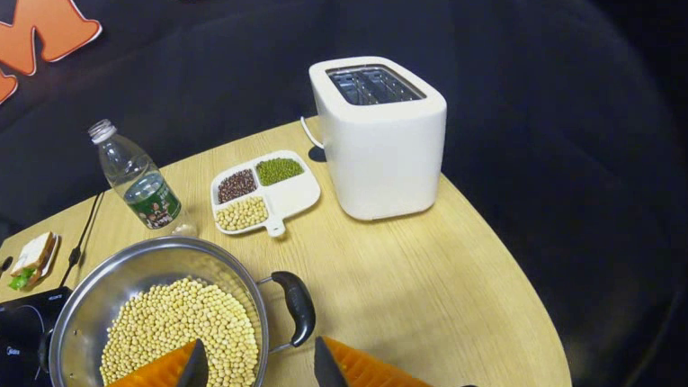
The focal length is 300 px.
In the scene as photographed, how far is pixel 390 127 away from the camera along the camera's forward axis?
272mm

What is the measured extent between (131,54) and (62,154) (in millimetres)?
317

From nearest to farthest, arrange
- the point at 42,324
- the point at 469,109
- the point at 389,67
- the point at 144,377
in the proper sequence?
1. the point at 144,377
2. the point at 42,324
3. the point at 389,67
4. the point at 469,109

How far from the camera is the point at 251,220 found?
36.7cm

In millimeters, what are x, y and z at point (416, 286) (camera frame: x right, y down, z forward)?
(81, 102, 289)

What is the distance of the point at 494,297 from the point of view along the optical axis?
270 millimetres

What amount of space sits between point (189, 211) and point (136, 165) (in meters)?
0.170

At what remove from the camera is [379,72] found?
38.1 centimetres

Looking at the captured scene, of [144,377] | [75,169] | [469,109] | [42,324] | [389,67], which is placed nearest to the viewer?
[144,377]

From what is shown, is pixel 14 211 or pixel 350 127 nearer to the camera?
pixel 350 127

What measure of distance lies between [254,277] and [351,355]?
225 millimetres

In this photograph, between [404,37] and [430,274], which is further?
[404,37]

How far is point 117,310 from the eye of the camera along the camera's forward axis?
247 millimetres

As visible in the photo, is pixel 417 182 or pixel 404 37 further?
pixel 404 37

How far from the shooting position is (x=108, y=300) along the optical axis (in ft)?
0.791

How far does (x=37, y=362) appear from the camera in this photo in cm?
13.5

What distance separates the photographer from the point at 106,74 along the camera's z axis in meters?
0.404

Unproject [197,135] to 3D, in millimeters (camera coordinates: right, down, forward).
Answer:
(-309, -156, 587)

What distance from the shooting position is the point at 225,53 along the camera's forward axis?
500 mm

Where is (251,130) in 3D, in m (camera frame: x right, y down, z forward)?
(-0.197, -0.164, 0.633)

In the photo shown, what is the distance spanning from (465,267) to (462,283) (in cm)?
2.3

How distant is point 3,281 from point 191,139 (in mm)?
618

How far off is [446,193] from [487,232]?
0.280ft
